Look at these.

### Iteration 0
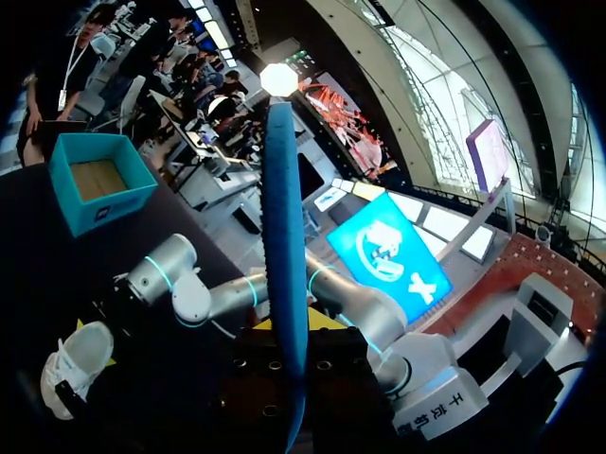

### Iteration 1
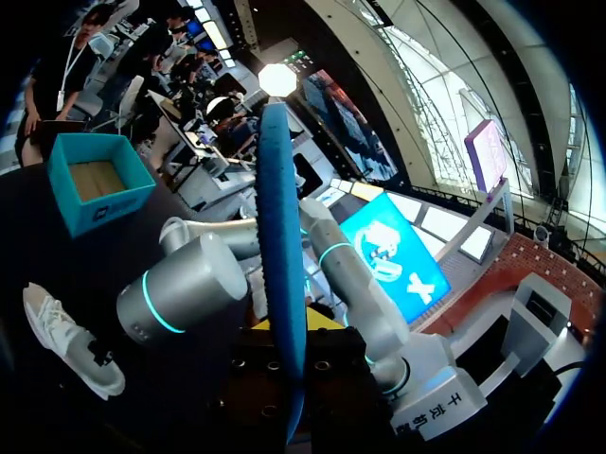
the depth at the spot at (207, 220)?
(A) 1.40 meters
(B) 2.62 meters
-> B
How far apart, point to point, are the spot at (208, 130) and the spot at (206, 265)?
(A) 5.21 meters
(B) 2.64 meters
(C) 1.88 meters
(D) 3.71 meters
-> B
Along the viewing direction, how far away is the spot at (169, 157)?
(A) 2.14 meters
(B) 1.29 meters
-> A
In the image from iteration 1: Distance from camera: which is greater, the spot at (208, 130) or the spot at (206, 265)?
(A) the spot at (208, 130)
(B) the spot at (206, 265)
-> A
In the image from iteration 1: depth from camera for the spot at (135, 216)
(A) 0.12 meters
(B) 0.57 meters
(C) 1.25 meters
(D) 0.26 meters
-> B
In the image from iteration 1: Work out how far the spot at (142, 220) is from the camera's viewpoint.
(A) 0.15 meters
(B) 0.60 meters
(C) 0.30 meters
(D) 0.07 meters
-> B
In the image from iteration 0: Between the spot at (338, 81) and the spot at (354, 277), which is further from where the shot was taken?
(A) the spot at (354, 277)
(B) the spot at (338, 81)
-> B
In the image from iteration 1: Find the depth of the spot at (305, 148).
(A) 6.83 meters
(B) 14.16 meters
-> A
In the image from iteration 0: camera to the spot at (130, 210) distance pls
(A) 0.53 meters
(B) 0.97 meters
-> A
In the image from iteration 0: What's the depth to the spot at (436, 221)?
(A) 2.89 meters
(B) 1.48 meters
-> A
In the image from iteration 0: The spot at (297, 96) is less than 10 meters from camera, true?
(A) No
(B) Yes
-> B
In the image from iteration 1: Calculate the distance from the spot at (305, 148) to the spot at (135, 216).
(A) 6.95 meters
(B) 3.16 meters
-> A
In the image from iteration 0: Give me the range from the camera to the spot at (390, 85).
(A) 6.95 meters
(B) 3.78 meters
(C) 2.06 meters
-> B
